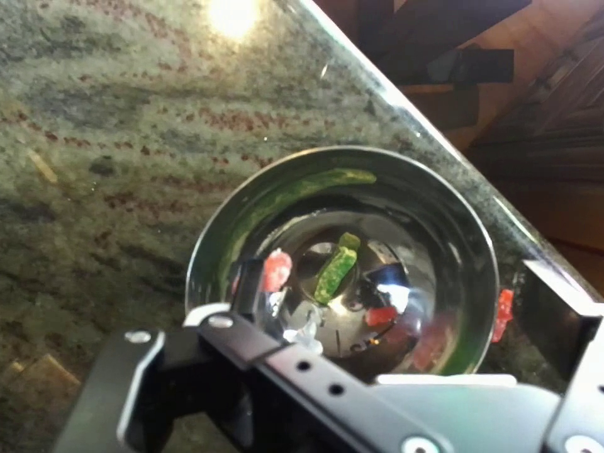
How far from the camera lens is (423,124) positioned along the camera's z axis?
237 millimetres

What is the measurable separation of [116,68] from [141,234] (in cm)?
8.0

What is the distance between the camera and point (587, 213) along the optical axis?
53.2cm

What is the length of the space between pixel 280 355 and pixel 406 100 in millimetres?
180

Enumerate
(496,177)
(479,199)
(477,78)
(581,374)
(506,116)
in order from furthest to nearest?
(477,78) → (506,116) → (496,177) → (479,199) → (581,374)

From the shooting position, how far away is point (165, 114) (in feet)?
0.73

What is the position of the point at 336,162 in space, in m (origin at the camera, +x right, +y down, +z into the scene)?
(0.013, -0.025, 0.181)

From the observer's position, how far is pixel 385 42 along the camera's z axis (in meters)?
0.91

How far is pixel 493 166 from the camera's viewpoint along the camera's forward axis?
33.95 inches

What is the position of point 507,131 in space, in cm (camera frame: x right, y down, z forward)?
(40.8, -19.0, 92.2)

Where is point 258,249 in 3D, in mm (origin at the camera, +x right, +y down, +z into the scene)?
(-19, 10, 198)

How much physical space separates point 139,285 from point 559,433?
202 millimetres

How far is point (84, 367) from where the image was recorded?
235 millimetres

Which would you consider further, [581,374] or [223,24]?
[223,24]

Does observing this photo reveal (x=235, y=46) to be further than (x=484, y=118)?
No

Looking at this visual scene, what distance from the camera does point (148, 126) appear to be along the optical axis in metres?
0.22

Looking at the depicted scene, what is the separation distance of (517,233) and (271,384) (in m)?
0.20

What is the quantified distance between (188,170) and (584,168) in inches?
22.49

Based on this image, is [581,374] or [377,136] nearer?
[581,374]

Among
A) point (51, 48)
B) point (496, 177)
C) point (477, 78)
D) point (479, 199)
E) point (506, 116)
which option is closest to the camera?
point (51, 48)

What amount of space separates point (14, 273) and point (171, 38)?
0.14 m

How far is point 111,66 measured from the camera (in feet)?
0.72

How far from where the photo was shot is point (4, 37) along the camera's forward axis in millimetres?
214
